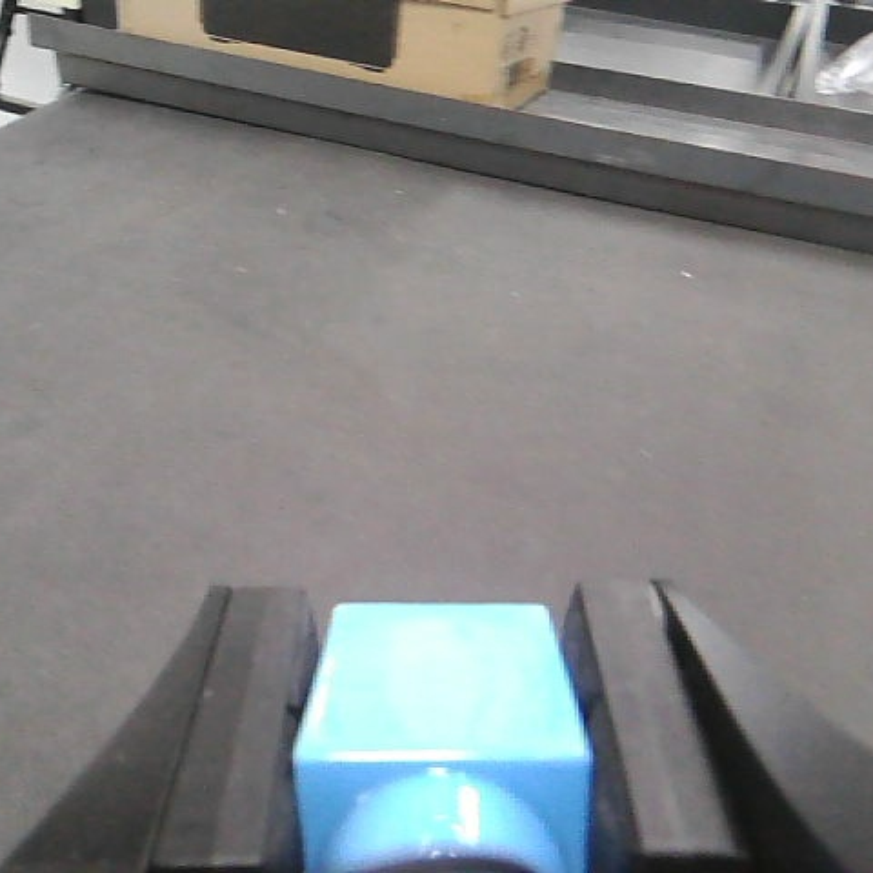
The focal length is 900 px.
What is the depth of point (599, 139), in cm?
94.2
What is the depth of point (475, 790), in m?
0.087
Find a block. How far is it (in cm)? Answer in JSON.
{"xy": [439, 699], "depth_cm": 9.6}
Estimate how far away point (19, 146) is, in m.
1.010
